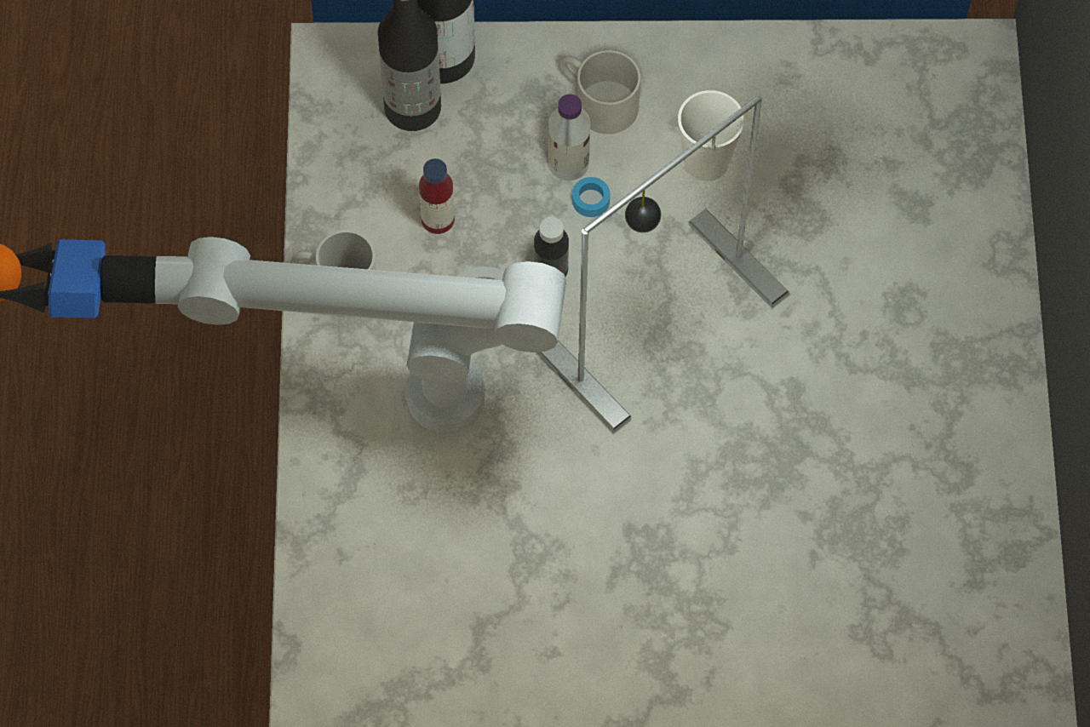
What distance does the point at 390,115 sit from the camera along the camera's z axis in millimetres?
4057

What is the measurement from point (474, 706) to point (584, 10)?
1380 mm

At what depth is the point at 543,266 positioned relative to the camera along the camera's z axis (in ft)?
11.883

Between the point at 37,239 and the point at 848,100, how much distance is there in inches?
58.30

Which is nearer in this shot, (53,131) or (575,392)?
(575,392)

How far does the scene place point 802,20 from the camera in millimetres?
4145

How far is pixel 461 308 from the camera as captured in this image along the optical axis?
143.19 inches

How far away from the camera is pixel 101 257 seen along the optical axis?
12.377 feet

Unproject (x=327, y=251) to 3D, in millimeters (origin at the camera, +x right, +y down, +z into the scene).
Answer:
(-276, -142, 3917)

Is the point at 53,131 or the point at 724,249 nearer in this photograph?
the point at 724,249

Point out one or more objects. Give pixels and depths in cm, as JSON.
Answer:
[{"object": "ball", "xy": [643, 214], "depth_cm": 360.8}]

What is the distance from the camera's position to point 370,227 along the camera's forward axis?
4008mm

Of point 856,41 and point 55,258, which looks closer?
point 55,258

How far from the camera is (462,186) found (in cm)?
403.4

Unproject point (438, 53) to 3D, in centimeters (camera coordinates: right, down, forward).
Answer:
(-13.9, -40.6, 403.1)

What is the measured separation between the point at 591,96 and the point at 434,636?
0.785 meters

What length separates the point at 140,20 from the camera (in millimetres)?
5103

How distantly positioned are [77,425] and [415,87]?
1088mm
